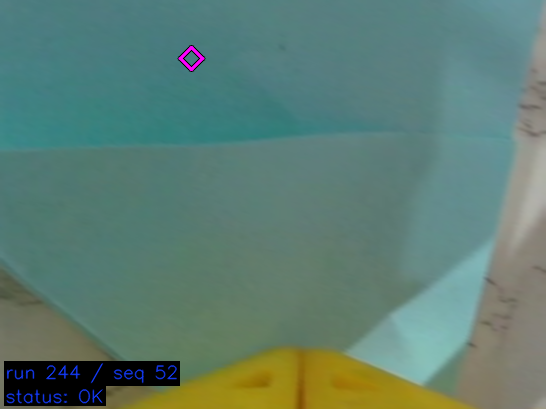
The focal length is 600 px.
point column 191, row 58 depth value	2.8 in
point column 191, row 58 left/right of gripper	left
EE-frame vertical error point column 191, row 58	up: 2.0 in
